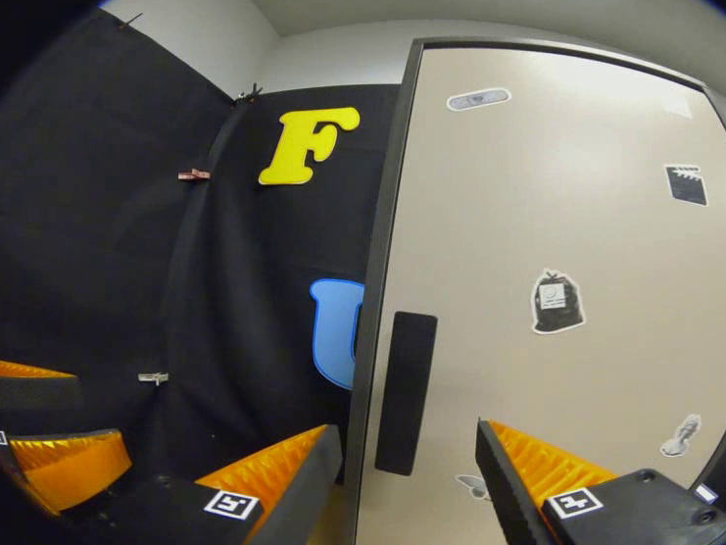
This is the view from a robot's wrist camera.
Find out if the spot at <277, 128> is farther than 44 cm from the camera yes
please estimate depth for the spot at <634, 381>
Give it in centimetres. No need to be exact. 16
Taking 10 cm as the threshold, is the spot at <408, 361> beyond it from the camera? yes
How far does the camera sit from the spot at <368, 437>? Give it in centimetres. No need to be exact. 22
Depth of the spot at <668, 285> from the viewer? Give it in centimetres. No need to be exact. 16
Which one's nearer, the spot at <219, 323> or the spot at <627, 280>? spot at <627, 280>
